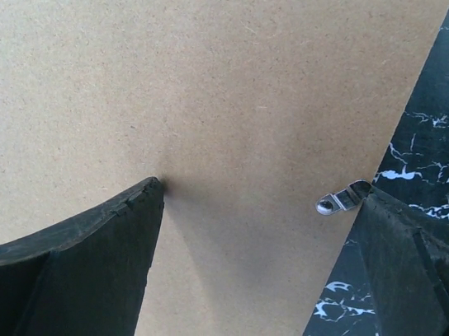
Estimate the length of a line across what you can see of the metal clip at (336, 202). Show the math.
Physical span ≈ 2.2 cm
Opposite edges: (319, 212), (370, 186)
Apparent span = √((370 - 319)² + (212 - 186)²) = 57 px
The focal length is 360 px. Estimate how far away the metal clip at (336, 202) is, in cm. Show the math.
Depth = focal length · physical span / apparent span = 360 · 2.2 / 57 = 13.9 cm
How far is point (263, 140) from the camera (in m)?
0.133
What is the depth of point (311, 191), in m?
0.136
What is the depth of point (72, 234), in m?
0.085
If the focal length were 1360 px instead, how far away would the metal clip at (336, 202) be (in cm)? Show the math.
Depth = focal length · physical span / apparent span = 1360 · 2.2 / 57 = 52.5 cm
